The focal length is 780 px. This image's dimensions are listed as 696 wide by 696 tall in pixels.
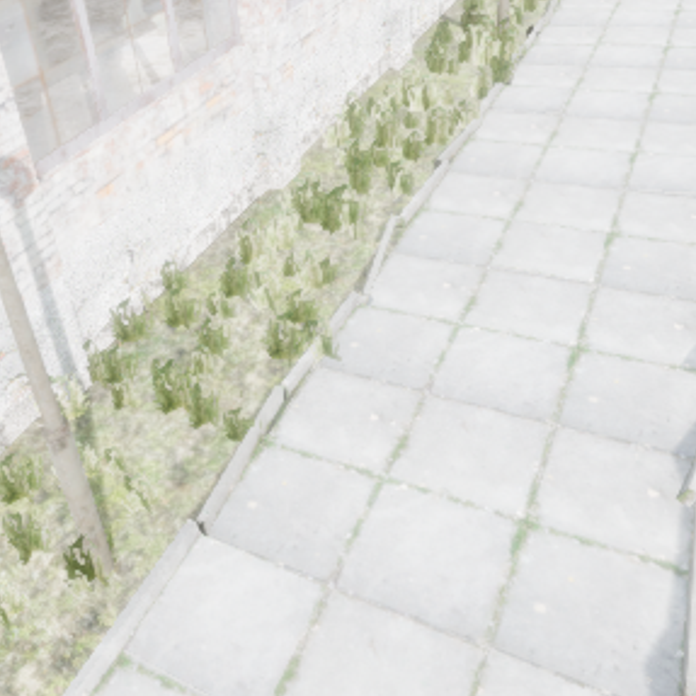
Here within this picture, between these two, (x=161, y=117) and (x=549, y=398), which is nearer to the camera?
(x=549, y=398)

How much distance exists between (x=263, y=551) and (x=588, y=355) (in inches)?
130

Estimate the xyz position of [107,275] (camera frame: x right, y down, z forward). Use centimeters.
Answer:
(-230, -70, 708)

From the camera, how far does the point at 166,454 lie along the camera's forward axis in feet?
20.4

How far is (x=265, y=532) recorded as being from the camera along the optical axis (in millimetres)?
5626

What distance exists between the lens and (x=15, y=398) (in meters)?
6.27

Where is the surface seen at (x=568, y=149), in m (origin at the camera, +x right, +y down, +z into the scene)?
(2.69, -2.55, 10.15)

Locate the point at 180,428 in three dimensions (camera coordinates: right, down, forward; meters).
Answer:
(-1.43, 0.65, 6.45)

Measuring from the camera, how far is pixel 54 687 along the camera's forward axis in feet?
15.5

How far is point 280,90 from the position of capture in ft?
29.9

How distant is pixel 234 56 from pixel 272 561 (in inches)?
219

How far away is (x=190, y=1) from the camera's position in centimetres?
1314

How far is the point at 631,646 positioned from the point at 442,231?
481 cm

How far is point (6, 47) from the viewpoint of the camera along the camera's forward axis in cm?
1180

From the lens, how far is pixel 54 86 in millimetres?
10022

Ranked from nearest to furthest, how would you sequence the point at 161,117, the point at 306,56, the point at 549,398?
1. the point at 549,398
2. the point at 161,117
3. the point at 306,56

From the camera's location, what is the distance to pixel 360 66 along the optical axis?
11.8 metres

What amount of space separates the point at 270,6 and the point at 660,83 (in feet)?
20.1

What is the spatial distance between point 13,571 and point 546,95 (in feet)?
31.3

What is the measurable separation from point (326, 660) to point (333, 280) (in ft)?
13.4

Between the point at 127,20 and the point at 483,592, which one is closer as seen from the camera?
the point at 483,592

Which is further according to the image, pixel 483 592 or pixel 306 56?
pixel 306 56

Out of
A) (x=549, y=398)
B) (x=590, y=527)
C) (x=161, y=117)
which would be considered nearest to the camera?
(x=590, y=527)
